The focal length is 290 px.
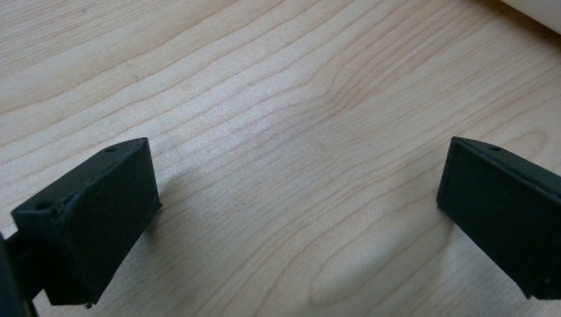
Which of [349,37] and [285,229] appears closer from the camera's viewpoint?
[285,229]

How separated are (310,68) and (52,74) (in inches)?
4.09

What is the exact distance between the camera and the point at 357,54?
121mm

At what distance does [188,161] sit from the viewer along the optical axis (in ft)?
0.336

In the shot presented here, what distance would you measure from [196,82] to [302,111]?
44 millimetres

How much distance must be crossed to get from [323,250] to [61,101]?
113 mm

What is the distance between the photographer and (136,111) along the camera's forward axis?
4.30 inches

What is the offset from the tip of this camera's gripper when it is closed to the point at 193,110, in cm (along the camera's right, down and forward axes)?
(-3.8, -1.4, 0.2)

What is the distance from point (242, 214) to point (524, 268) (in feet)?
0.243

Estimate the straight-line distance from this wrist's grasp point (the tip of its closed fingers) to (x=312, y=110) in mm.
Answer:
16

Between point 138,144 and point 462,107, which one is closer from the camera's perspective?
point 138,144

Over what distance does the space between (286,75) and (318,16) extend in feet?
0.117

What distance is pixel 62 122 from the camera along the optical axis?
0.350 feet

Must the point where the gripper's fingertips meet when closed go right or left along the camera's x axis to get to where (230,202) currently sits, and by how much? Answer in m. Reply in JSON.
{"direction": "left", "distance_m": 0.022}

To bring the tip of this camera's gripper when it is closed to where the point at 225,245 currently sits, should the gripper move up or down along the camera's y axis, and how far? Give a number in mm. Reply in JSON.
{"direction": "down", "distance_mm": 32}

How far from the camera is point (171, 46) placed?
0.120 meters

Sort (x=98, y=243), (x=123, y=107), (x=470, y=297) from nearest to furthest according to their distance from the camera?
(x=98, y=243) → (x=470, y=297) → (x=123, y=107)

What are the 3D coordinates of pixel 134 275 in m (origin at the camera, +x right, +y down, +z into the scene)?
(-0.045, 0.036, 0.088)

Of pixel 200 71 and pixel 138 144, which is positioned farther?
pixel 200 71

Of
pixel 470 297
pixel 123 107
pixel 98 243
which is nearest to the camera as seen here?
pixel 98 243

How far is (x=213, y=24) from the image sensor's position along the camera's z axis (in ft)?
0.410

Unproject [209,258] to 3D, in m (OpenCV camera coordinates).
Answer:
(-0.022, 0.032, 0.091)

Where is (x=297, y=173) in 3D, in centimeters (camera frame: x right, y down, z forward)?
(0.6, 0.5, 10.1)

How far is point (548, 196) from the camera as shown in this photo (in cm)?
5.6

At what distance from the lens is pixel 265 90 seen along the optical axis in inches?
4.47

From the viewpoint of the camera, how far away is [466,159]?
2.92 inches

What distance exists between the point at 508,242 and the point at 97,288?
0.302 feet
